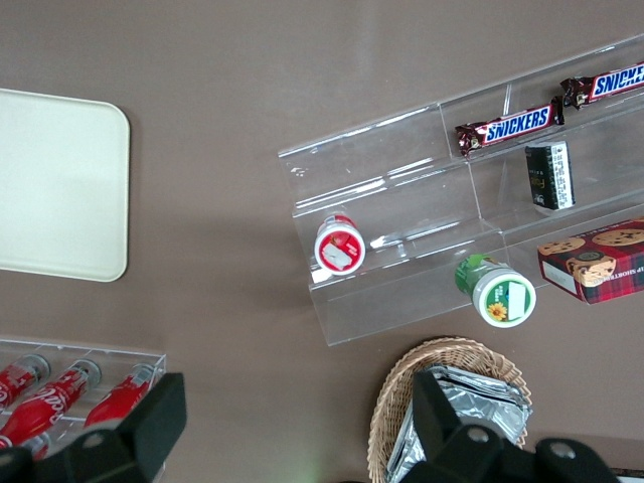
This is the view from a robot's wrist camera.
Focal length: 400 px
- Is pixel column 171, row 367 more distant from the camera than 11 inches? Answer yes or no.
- Yes
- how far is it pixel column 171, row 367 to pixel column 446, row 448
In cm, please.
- That's roughly 61.3 centimeters.
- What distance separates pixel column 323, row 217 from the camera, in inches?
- Its depth is about 22.3 inches.
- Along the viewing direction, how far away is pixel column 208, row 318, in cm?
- 60.7 centimeters from the camera.
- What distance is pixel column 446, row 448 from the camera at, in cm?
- 9.7 centimeters from the camera.
